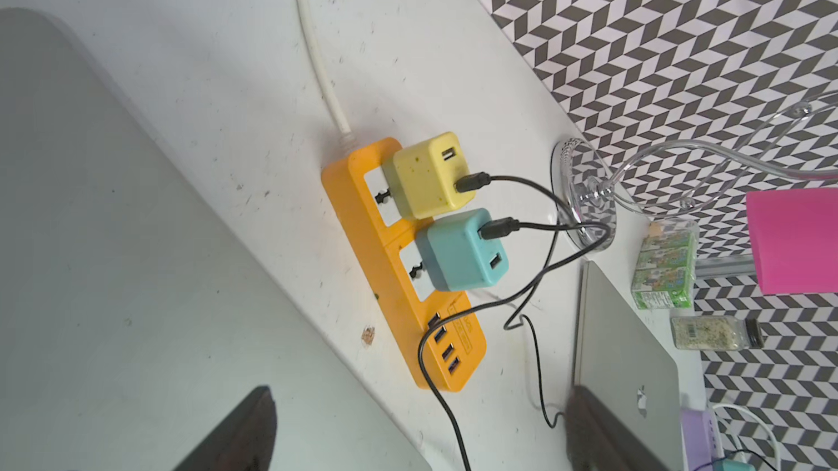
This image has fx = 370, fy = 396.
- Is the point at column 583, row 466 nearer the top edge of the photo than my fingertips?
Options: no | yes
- no
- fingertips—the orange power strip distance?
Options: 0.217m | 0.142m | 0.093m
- 0.142m
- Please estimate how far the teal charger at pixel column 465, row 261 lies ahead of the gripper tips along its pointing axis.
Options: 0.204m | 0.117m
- 0.117m
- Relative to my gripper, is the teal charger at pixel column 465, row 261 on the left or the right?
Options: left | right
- right
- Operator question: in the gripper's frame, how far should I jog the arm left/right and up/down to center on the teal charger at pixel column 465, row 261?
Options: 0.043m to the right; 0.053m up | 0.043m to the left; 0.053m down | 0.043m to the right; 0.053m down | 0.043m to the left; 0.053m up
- 0.043m to the right; 0.053m down
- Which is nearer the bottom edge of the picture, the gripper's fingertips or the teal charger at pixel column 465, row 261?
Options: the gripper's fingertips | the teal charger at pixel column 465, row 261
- the gripper's fingertips
